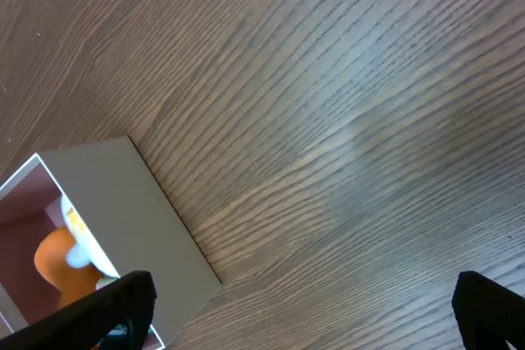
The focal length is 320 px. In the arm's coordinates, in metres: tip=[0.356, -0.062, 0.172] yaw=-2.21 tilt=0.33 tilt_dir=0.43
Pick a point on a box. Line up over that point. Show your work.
Box: at (98, 173)
Going straight down, the gripper lands at: (364, 160)
Offset right in the image ≈ -0.226 m
Offset up in the image ≈ -0.016 m
Image right, in the arm's axes = (cos(yaw), sin(yaw)) = (cos(-2.21), sin(-2.21)) = (-0.597, -0.803)
Image up, in the arm's axes = (-sin(yaw), cos(yaw)) = (0.803, -0.597)
Move = offset right × image right + offset up × image up = -0.226 × (-0.597, -0.803) + (-0.016) × (0.803, -0.597) = (0.122, 0.191) m
Goal = tip + move = (0.356, -0.062) + (0.122, 0.191) = (0.478, 0.129) m
Distance to move = √(0.122² + 0.191²) = 0.227 m
Lined up to begin with (within 0.02 m)? 0.227 ≥ 0.02, so no
